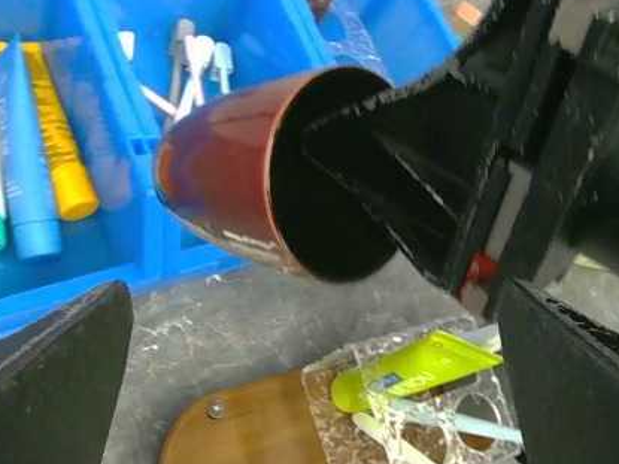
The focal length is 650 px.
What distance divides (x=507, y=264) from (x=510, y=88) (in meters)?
0.04

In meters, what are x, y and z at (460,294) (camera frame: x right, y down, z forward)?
(0.042, 0.017, 0.178)

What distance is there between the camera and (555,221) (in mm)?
144

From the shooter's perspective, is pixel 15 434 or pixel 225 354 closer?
pixel 15 434

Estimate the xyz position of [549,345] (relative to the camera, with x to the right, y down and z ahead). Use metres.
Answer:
(0.043, 0.020, 0.115)

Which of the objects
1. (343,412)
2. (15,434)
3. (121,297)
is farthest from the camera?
(343,412)

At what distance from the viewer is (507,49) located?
0.490 feet

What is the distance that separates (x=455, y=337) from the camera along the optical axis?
0.35 m

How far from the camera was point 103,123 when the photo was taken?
0.41 meters

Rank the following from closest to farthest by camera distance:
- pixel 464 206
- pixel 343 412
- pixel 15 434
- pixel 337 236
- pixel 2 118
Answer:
1. pixel 15 434
2. pixel 464 206
3. pixel 337 236
4. pixel 2 118
5. pixel 343 412

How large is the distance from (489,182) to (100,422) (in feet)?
0.34

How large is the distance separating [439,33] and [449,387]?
12.12 inches

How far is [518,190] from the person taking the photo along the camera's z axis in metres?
0.15

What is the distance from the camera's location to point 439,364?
368 millimetres

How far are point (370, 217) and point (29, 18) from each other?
0.37 m

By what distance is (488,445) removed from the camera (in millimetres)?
422

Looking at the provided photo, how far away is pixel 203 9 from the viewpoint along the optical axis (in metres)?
0.55

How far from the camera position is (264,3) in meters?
0.50

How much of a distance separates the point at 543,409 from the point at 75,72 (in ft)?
1.31

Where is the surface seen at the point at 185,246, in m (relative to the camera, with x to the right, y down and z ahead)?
(-0.093, 0.011, 0.490)

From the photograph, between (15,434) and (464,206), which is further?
(464,206)

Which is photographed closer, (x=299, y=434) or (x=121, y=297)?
(x=121, y=297)

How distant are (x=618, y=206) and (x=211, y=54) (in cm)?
45.7
